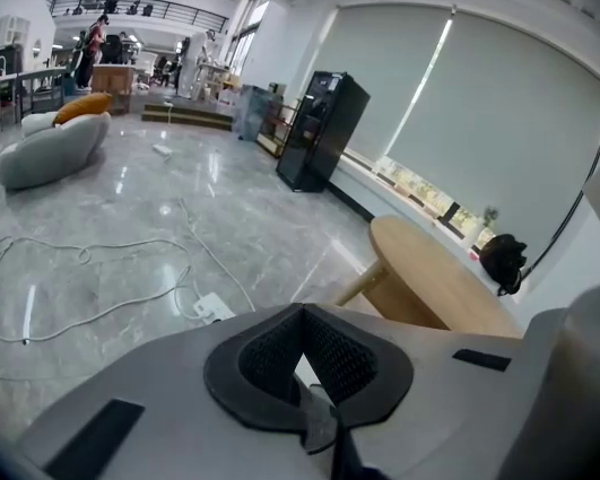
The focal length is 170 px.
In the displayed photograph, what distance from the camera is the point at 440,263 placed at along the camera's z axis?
1.379 ft

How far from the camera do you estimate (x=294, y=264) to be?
0.84 meters

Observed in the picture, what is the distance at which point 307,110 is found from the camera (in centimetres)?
117.4

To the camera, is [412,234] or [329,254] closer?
[412,234]

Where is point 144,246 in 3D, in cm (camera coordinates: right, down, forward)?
(-63.4, 4.5, 55.5)

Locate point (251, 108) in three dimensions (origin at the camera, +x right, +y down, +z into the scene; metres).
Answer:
(-0.676, -1.792, 1.891)

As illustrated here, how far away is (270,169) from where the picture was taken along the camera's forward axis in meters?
1.65

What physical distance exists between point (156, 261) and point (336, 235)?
3.427 ft

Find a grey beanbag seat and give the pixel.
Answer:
(51,147)

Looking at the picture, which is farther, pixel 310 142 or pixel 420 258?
pixel 310 142

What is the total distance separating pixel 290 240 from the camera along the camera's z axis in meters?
0.97

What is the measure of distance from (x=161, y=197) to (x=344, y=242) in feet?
3.88

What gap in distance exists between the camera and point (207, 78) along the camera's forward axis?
8.073ft

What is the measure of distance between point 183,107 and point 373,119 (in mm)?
2701

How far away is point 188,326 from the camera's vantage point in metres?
0.46

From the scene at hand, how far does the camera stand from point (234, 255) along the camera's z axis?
73.4cm

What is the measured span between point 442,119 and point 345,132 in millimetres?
902

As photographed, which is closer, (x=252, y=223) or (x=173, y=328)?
(x=173, y=328)

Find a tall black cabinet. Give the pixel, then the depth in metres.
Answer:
(322,130), 1.139 metres
